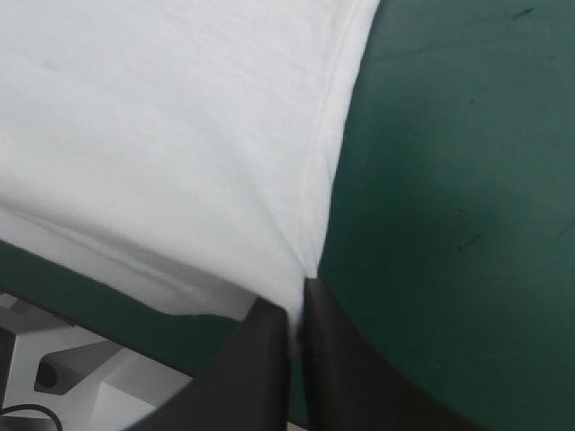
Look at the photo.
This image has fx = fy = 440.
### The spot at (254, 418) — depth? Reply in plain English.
From the lens, the spot at (254, 418) is about 6.1 centimetres away.

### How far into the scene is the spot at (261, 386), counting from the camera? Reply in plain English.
Measured from the camera, the spot at (261, 386) is 7.1 centimetres away.

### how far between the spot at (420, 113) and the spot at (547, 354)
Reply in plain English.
The distance of the spot at (420, 113) from the spot at (547, 354) is about 10.0 centimetres.

